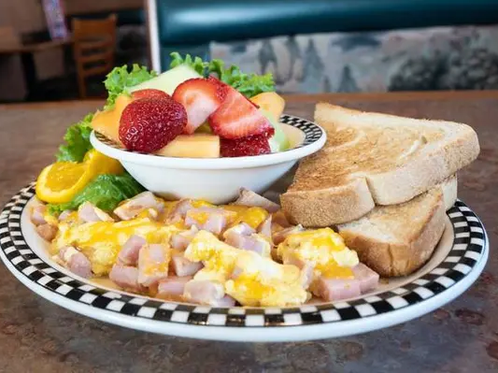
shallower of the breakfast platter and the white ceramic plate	the white ceramic plate
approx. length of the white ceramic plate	21.9 centimeters
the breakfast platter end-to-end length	26.9 centimeters
